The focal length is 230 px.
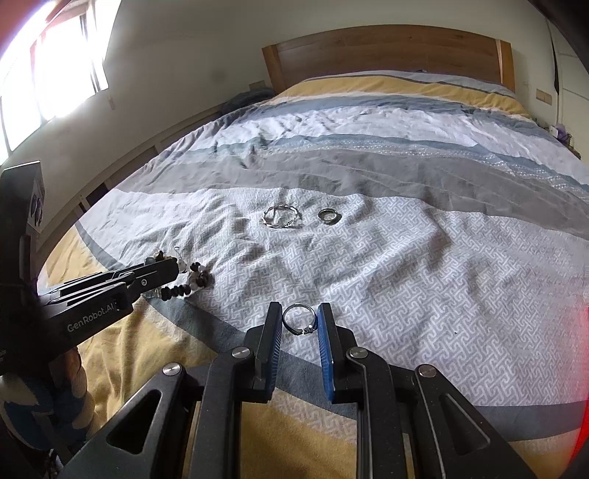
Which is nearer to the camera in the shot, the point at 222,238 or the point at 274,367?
the point at 274,367

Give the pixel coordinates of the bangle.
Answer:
(282,216)

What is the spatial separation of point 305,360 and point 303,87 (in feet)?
4.626

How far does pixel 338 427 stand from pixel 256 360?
71 millimetres

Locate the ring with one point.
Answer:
[328, 216]

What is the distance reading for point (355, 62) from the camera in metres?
1.116

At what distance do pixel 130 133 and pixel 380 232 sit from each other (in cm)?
161.2

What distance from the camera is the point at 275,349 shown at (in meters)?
0.085

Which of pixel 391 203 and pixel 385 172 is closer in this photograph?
pixel 391 203

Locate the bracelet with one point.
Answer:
(191, 278)

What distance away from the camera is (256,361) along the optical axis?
0.248 feet

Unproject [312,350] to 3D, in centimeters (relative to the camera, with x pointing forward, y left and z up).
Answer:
(13.5, -0.8, -6.3)

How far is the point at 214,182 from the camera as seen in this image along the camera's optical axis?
37.1cm

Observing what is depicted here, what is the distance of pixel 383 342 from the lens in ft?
0.419

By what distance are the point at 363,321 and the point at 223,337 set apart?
0.099m

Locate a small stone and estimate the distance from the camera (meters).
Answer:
(308,329), 0.131 meters

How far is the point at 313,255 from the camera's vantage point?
0.195 m

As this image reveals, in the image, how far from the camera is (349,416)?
10.0 centimetres

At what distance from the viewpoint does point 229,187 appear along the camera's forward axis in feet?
1.088

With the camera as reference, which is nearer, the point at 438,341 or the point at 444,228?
the point at 438,341

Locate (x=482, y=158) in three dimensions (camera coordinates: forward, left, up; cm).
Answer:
(26.4, -30.6, 15.4)
